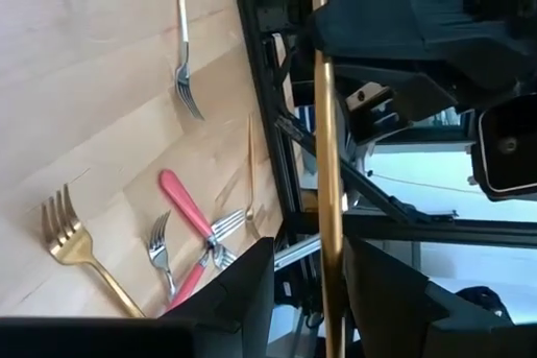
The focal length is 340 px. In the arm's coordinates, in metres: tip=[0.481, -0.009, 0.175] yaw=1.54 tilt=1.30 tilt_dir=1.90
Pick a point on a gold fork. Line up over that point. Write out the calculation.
Gold fork: pixel (69, 240)
Spot straight below the gripper: (308, 250)
Gap right in the picture ≈ 0.061 m, ignoring height (the point only appears left of the landing spot because of the viewpoint)
Gap up in the picture ≈ -0.013 m, ignoring height (the point only appears above the landing spot because of the viewpoint)
Picture right, in the arm's axes = (cos(yaw), sin(yaw)) = (cos(1.54), sin(1.54)) = (0.031, 1.000)
Picture up, in the arm's axes = (-sin(yaw), cos(yaw)) = (-1.000, 0.031)
Move = gap right × picture right + gap up × picture up = 0.061 × (0.031, 1.000) + (-0.013) × (-1.000, 0.031) = (0.015, 0.061) m
New position = tip + move = (0.481, -0.009) + (0.015, 0.061) = (0.496, 0.052) m
Distance to move = √(0.015² + 0.061²) = 0.063 m
Lined up before moving (within 0.02 m)? 0.063 ≥ 0.02, so no
